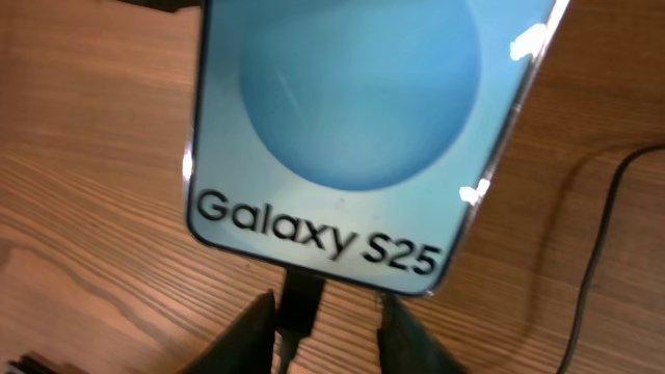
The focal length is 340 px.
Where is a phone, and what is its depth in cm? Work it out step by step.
Location: (361, 92)
Opposite edges: (196, 111), (501, 149)
Apparent size = sqrt((501 - 196)**2 + (149 - 111)**2) = 307 px
True size ~ 6.9 cm
Distance from the camera = focal length * true size / apparent size = 340 * 6.9 / 307 = 7.6 cm
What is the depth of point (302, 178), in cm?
7.9
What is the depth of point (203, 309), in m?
0.33
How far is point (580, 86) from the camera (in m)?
0.24
